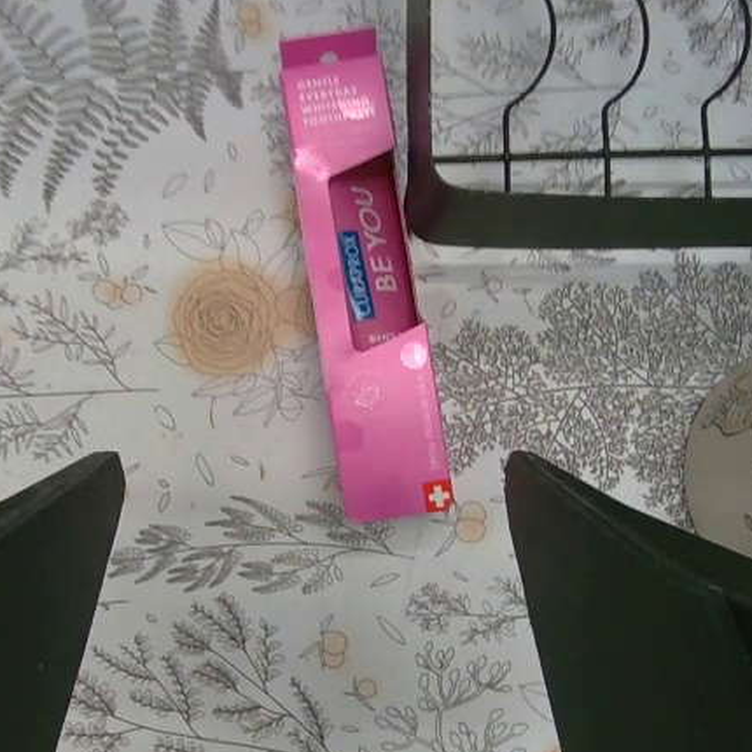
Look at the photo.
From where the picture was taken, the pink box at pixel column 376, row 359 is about 229 mm away.
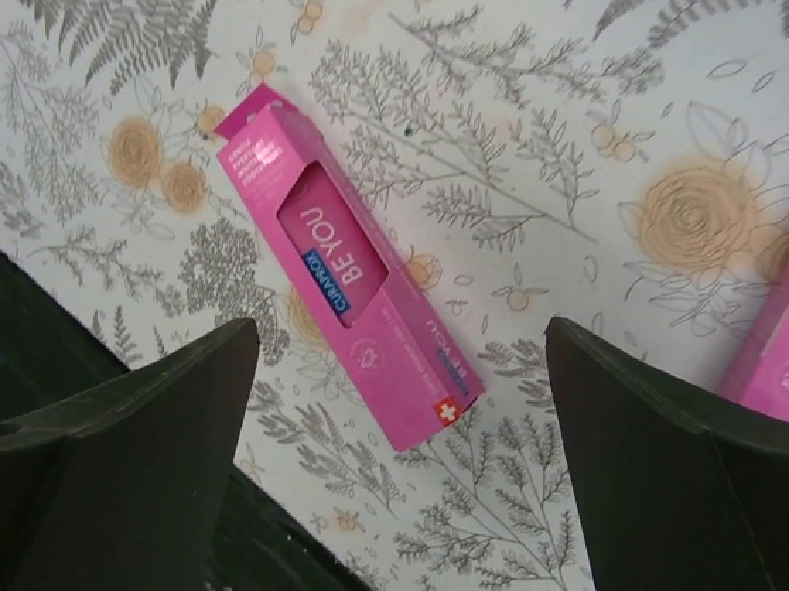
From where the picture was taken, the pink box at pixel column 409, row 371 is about 228 mm away.
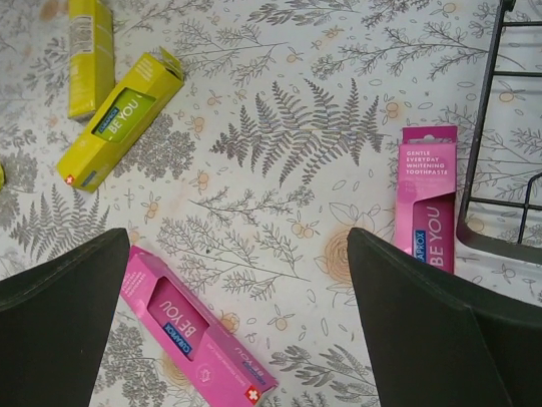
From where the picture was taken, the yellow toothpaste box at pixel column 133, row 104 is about 408 mm away.
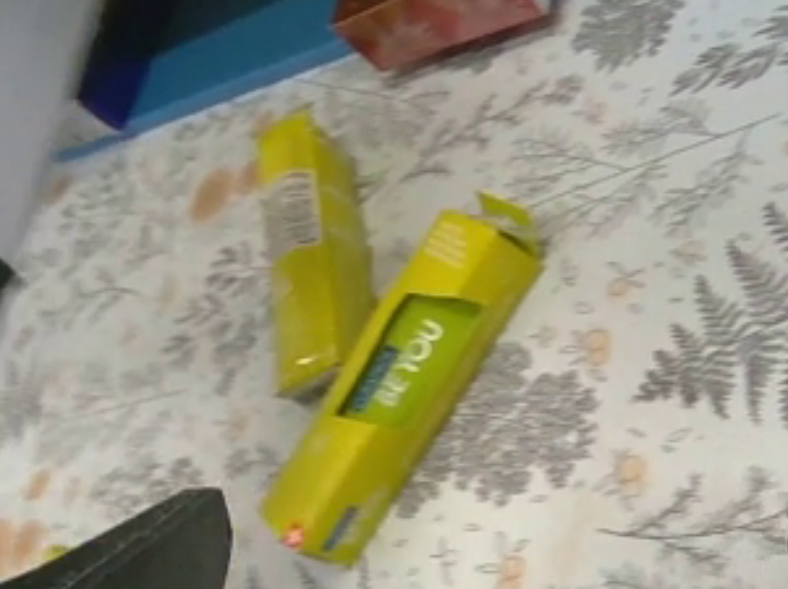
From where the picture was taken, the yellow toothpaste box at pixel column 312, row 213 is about 506 mm away.
